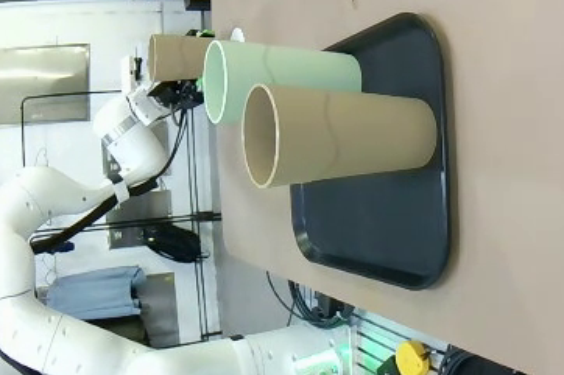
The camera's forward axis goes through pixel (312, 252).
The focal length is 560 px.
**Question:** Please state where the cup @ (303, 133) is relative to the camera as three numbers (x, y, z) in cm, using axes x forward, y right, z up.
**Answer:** 42.4, -1.0, 9.4

